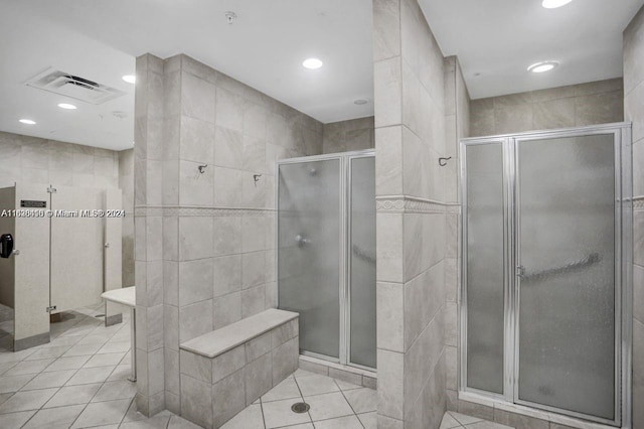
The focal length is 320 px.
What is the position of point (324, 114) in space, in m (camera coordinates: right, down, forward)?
(0.03, -1.11, 3.58)

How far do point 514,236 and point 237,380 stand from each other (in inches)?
83.8

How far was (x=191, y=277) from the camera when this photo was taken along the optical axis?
2270mm

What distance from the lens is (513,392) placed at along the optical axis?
218 centimetres

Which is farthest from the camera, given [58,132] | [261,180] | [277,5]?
[58,132]

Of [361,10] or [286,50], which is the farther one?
[286,50]

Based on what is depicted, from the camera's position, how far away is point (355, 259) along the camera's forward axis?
2.70 m

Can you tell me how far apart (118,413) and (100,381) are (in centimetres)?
64

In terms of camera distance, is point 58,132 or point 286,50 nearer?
point 286,50

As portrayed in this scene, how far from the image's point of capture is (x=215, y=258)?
2453 mm

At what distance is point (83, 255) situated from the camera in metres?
4.07

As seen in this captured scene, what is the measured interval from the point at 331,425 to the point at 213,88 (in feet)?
8.28

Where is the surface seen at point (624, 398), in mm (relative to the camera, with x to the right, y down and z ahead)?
(1795, 1090, 1923)

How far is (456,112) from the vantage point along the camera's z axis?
90.9 inches

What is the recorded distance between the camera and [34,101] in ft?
10.2

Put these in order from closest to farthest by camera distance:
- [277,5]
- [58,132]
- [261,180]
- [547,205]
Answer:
1. [277,5]
2. [547,205]
3. [261,180]
4. [58,132]

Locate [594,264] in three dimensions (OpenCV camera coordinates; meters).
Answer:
(1.69, 0.31, 2.01)

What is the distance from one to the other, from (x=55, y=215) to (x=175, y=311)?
8.91 ft

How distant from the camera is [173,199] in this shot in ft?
7.29

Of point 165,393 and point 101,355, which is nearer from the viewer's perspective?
point 165,393

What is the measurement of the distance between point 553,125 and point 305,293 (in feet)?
8.66

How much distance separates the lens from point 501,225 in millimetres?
2221

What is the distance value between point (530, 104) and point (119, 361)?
451 centimetres
